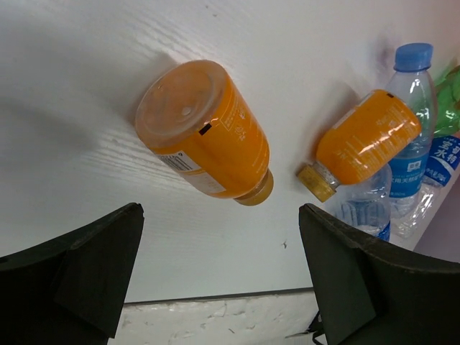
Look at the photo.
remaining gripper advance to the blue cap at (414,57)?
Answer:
17.6 centimetres
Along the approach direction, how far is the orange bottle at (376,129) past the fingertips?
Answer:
11.0 centimetres
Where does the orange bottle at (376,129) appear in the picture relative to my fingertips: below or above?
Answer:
above
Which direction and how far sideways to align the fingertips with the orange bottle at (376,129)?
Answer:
right: 13.7 centimetres
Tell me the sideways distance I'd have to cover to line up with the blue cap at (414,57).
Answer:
right: 18.2 centimetres
